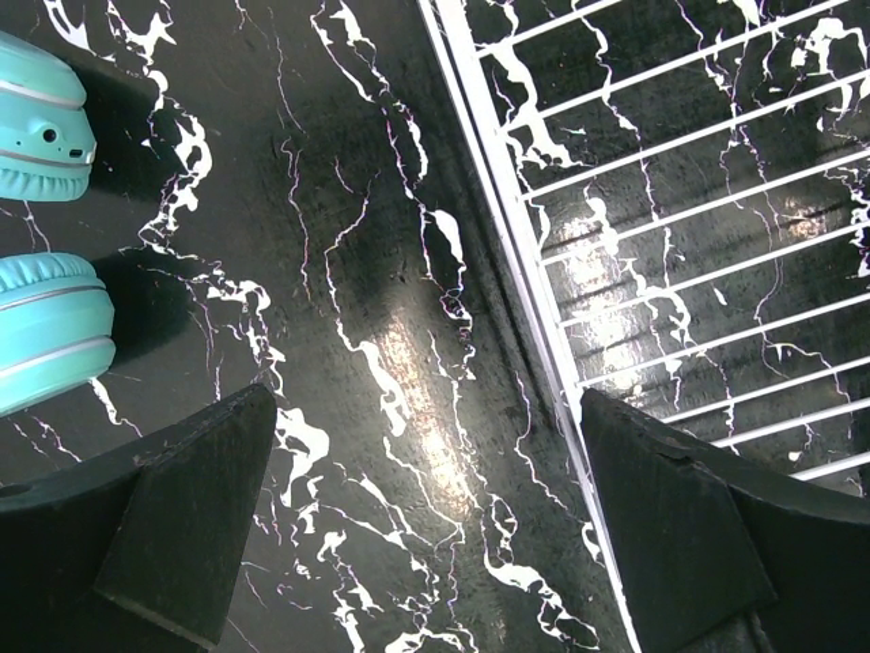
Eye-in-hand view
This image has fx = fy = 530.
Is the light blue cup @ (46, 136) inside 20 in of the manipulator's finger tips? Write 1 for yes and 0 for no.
1
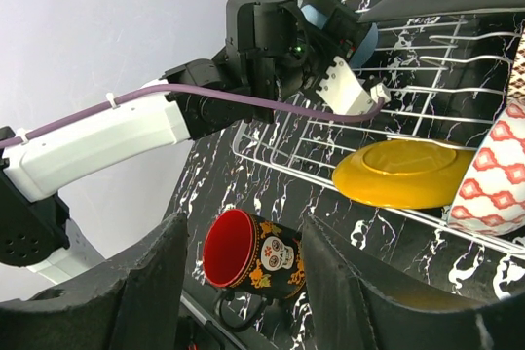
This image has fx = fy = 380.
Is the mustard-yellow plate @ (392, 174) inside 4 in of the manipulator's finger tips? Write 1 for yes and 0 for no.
0
